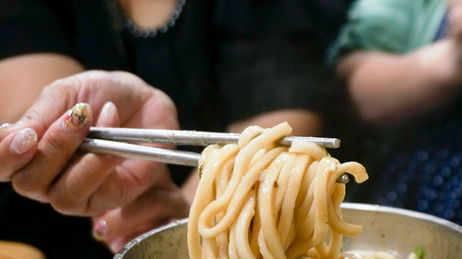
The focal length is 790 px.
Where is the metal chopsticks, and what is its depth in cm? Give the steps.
Position in the image: (176, 139)
Endpoints: (81, 143), (337, 146)
Apparent size = √((337 − 81)² + (146 − 143)²) = 256 px
Physical size ≈ 14.4 cm
Depth = focal length × physical size / apparent size = 790 × 14.4 / 256 = 44.4 cm
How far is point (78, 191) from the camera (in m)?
0.54
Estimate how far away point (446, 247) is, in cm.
45.2
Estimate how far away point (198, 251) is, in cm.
41.5
